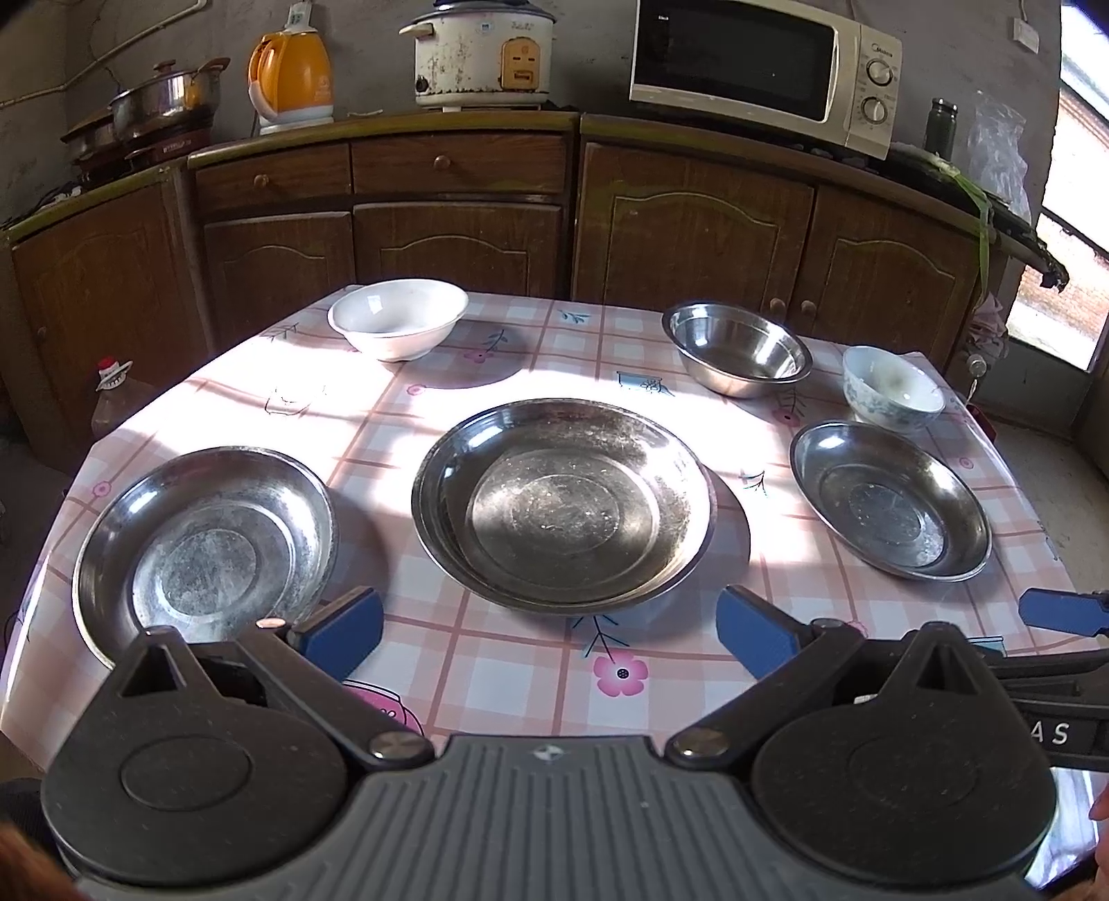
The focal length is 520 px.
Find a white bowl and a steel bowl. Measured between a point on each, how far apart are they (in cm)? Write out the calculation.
White bowl: pixel (906, 408), depth ≈ 42.1 cm
Steel bowl: pixel (568, 508), depth ≈ 38.7 cm
Gap across the image ≈ 35.1 cm
Depth gap = 42.1 - 38.7 = 3.4 cm
Straight-line distance = √(gap across the image² + depth gap²) = √(35.1² + 3.4²) = 35.3 cm
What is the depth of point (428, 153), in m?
0.712
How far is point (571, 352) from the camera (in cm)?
56.5
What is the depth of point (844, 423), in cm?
45.5
